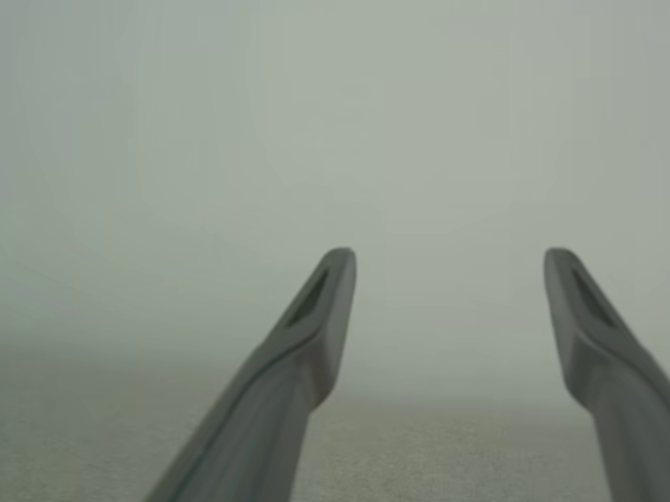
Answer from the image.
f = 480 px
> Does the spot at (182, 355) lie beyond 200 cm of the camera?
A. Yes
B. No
B
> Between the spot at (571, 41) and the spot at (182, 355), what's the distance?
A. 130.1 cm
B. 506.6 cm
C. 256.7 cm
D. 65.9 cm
D
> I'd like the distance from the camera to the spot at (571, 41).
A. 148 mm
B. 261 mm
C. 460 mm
C
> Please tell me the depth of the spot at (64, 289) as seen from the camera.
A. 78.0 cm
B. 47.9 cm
A
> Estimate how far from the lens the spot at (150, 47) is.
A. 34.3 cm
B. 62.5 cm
B
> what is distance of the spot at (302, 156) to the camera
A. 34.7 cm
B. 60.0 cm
B
